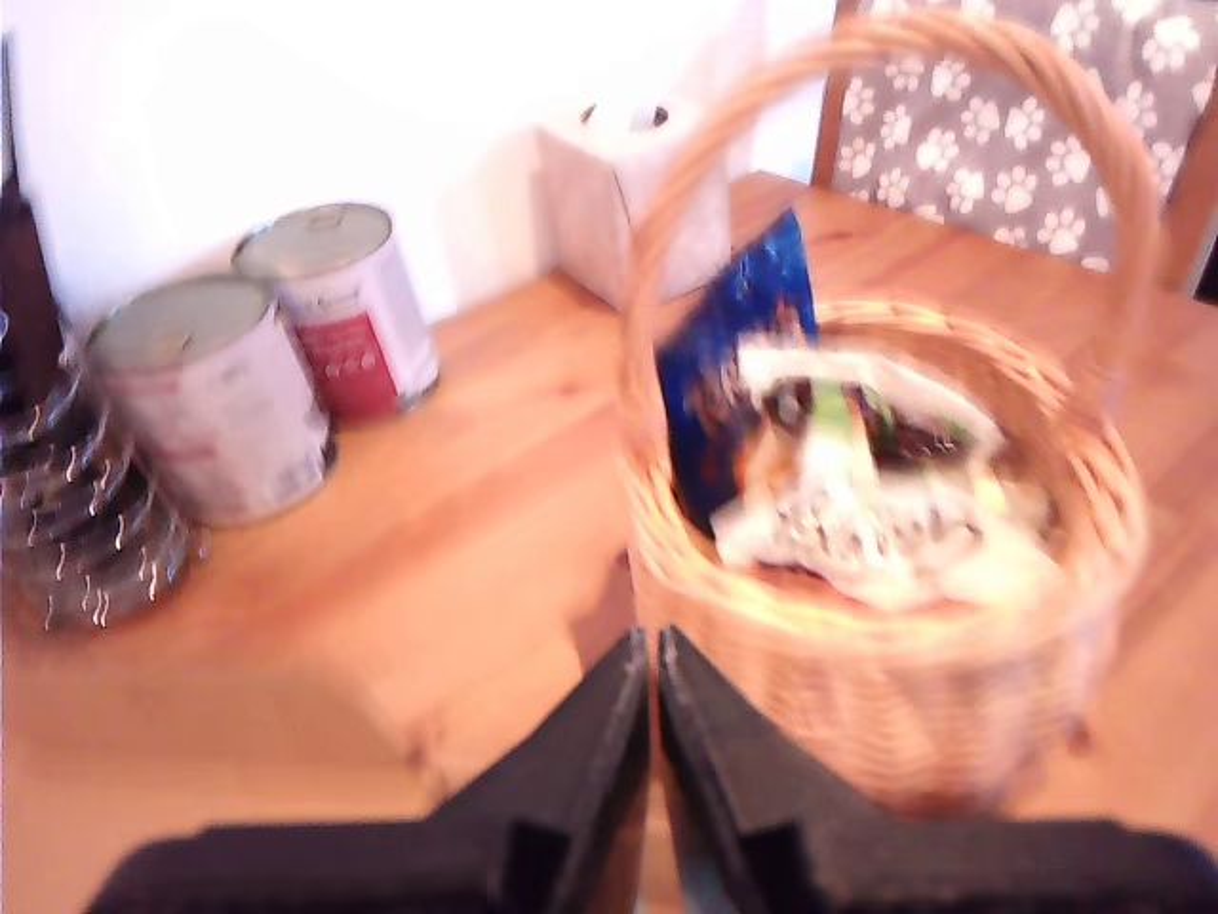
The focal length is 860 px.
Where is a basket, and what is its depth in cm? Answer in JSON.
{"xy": [927, 705], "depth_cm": 26.8}
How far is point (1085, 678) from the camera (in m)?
0.267
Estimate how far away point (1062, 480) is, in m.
0.335
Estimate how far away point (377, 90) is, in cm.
56.9
